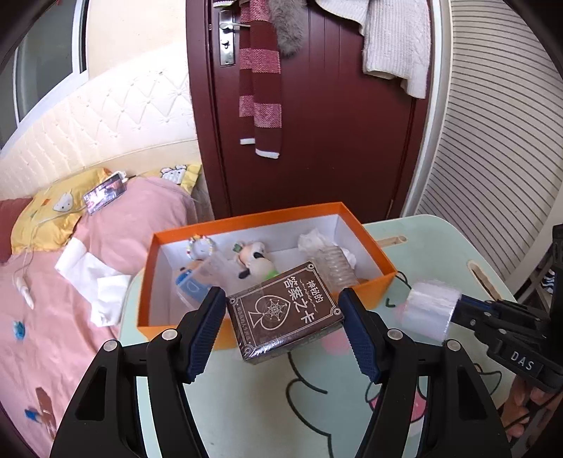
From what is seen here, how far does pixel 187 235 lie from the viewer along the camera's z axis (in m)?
0.24

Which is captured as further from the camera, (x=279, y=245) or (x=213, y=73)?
(x=213, y=73)

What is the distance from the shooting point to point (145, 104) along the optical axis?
499 mm

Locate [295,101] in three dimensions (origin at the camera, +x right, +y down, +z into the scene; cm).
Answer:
(4.7, -40.9, 57.0)

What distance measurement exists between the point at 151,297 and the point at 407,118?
872mm

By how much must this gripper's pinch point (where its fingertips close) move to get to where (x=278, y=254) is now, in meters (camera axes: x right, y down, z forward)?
(-0.001, -0.011, 0.158)

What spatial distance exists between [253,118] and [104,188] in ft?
1.76

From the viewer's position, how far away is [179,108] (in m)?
0.53

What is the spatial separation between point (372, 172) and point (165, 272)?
2.521 feet

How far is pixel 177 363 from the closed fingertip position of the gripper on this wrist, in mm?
78

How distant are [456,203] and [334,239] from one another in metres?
0.59

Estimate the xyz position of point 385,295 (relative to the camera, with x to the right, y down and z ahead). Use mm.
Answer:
(131, 72, 239)

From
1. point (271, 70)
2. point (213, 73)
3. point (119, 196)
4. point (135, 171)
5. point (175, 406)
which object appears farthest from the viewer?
point (135, 171)

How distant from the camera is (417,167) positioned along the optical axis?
0.71 metres

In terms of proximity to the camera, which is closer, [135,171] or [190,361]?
[190,361]

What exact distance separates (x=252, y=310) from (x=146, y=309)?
0.401 ft

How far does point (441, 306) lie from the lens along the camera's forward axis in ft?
0.40

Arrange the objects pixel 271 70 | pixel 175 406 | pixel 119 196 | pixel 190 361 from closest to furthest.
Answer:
pixel 175 406
pixel 190 361
pixel 271 70
pixel 119 196

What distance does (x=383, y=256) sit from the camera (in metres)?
0.20

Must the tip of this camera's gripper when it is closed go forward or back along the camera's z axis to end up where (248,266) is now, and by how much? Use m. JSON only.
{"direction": "forward", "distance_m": 0.096}

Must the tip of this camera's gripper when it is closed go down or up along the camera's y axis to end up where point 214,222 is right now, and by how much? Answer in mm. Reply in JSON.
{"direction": "up", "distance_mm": 50}

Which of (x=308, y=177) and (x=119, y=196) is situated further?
(x=308, y=177)

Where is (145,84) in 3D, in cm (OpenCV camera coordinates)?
(-42.1, -47.5, 45.2)

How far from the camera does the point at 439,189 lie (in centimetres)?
62.9

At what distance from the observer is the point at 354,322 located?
92 mm

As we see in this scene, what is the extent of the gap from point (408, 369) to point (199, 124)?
71.0cm

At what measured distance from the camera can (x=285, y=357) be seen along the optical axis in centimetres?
18.9
